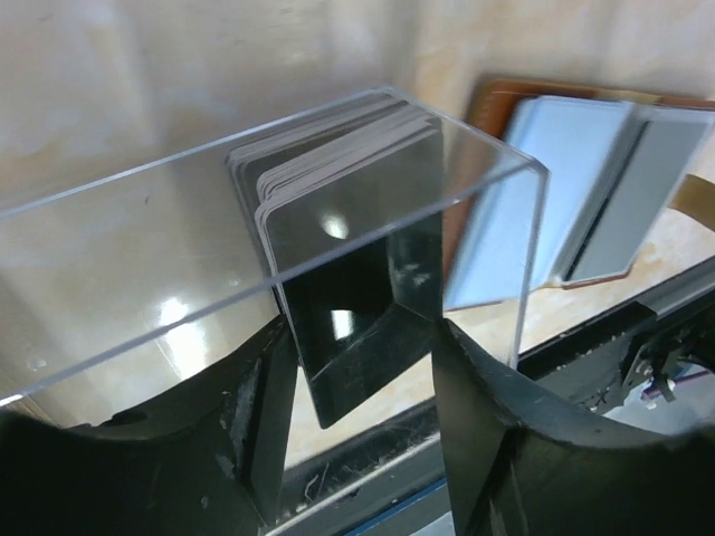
> Depth check: which is nearer the camera, pixel <241, 175> or pixel <99, 78>?
A: pixel <99, 78>
B: pixel <241, 175>
A
> Looking at this photo, what's the depth of pixel <179, 252>?
A: 0.299 m
B: 0.144 m
B
> I want the one farther from the camera, pixel <589, 243> or pixel <606, 120>.
A: pixel <606, 120>
B: pixel <589, 243>
B
> Along the viewing direction, how far away is pixel <413, 269>?
A: 0.079 m
B: 0.151 m
B
